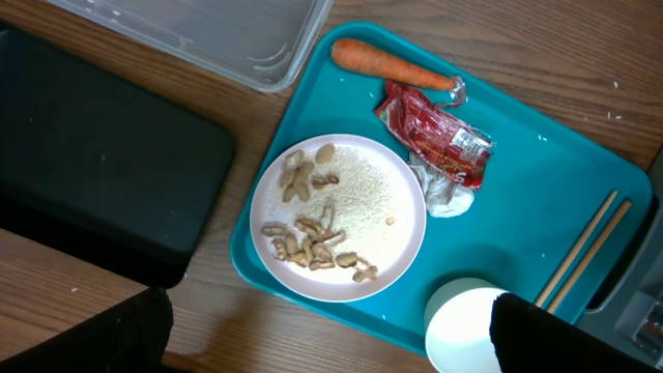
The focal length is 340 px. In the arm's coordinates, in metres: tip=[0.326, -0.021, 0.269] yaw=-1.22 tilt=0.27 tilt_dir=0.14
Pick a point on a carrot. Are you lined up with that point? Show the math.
Carrot: pixel (357, 56)
Going straight down, the gripper lands at: (316, 170)
Error right in the picture ~ 0.039 m
Error up in the picture ~ 0.112 m
Picture right, in the arm's axes = (cos(yaw), sin(yaw)) = (cos(-1.22), sin(-1.22)) = (0.344, -0.939)
Picture up, in the arm's axes = (-sin(yaw), cos(yaw)) = (0.939, 0.344)
Move = error right * picture right + error up * picture up = 0.039 * (0.344, -0.939) + 0.112 * (0.939, 0.344) = (0.119, 0.002) m
Goal = tip + move = (0.326, -0.021) + (0.119, 0.002) = (0.445, -0.019) m
Length of the move = sqrt(0.119**2 + 0.002**2) = 0.119 m
Lined up (within 0.02 m)? 0.119 >= 0.02, so no
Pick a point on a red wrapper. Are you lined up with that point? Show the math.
Red wrapper: pixel (436, 135)
Going straight down, the gripper lands at: (316, 170)
Error right in the picture ~ 0.124 m
Error up in the picture ~ 0.039 m
Picture right, in the arm's axes = (cos(yaw), sin(yaw)) = (cos(-1.22), sin(-1.22)) = (0.344, -0.939)
Picture up, in the arm's axes = (-sin(yaw), cos(yaw)) = (0.939, 0.344)
Move = error right * picture right + error up * picture up = 0.124 * (0.344, -0.939) + 0.039 * (0.939, 0.344) = (0.079, -0.103) m
Goal = tip + move = (0.326, -0.021) + (0.079, -0.103) = (0.405, -0.124) m
Length of the move = sqrt(0.079**2 + (-0.103)**2) = 0.130 m
Lined up (within 0.02 m)? 0.130 >= 0.02, so no
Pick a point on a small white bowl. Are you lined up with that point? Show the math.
Small white bowl: pixel (459, 307)
Going straight down, the gripper lands at: (316, 170)
Error right in the picture ~ 0.171 m
Error up in the picture ~ -0.163 m
Picture right, in the arm's axes = (cos(yaw), sin(yaw)) = (cos(-1.22), sin(-1.22)) = (0.344, -0.939)
Picture up, in the arm's axes = (-sin(yaw), cos(yaw)) = (0.939, 0.344)
Move = error right * picture right + error up * picture up = 0.171 * (0.344, -0.939) + (-0.163) * (0.939, 0.344) = (-0.094, -0.217) m
Goal = tip + move = (0.326, -0.021) + (-0.094, -0.217) = (0.232, -0.238) m
Length of the move = sqrt((-0.094)**2 + (-0.217)**2) = 0.236 m
Lined up (within 0.02 m)? 0.236 >= 0.02, so no
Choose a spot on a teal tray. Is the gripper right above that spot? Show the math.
Teal tray: pixel (553, 174)
Going straight down, the gripper lands at: (316, 170)
Error right in the picture ~ 0.268 m
Error up in the picture ~ -0.003 m
Picture right, in the arm's axes = (cos(yaw), sin(yaw)) = (cos(-1.22), sin(-1.22)) = (0.344, -0.939)
Picture up, in the arm's axes = (-sin(yaw), cos(yaw)) = (0.939, 0.344)
Move = error right * picture right + error up * picture up = 0.268 * (0.344, -0.939) + (-0.003) * (0.939, 0.344) = (0.089, -0.253) m
Goal = tip + move = (0.326, -0.021) + (0.089, -0.253) = (0.415, -0.274) m
Length of the move = sqrt(0.089**2 + (-0.253)**2) = 0.268 m
Lined up (within 0.02 m)? 0.268 >= 0.02, so no
